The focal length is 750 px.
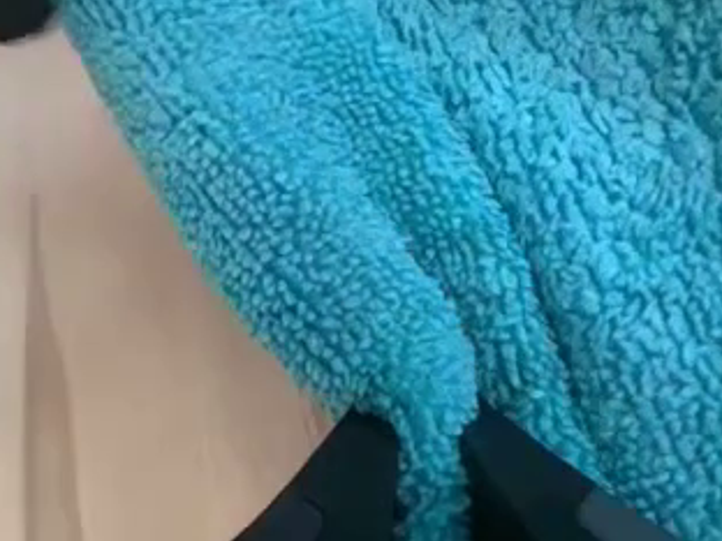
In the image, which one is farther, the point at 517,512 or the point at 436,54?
the point at 436,54

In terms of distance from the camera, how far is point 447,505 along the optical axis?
0.09 m

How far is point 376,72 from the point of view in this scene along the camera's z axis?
116mm

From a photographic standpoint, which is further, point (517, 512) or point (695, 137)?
point (695, 137)

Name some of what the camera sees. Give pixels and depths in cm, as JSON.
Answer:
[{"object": "teal towel", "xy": [399, 352], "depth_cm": 9.9}]

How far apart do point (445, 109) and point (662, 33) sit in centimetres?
3.1

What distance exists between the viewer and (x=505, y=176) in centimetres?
10.7

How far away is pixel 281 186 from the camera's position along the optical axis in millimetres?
110

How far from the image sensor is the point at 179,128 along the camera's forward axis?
11.6 cm

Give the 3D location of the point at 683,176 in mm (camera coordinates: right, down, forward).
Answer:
(42, -12, 99)

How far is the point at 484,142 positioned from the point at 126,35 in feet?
0.20

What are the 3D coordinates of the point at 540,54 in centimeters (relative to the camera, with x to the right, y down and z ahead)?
(2.6, -3.1, 11.1)

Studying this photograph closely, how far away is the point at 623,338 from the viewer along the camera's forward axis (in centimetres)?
9.6

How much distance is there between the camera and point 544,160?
105 millimetres

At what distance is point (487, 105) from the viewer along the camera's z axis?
111 millimetres

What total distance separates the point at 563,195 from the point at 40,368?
0.386 feet

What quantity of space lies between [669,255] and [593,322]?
0.01m
